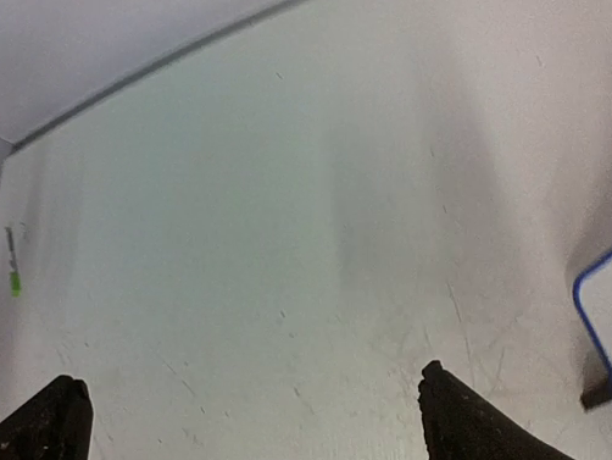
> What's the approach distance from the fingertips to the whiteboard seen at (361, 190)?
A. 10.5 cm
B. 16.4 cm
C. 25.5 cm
C. 25.5 cm
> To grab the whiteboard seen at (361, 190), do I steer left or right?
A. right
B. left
A. right
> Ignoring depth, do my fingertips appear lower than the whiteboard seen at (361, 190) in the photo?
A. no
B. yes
B. yes
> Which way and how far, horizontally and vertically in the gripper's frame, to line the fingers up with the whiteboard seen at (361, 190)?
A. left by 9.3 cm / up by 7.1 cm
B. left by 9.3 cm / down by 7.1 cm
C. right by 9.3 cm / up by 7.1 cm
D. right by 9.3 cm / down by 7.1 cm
D. right by 9.3 cm / down by 7.1 cm
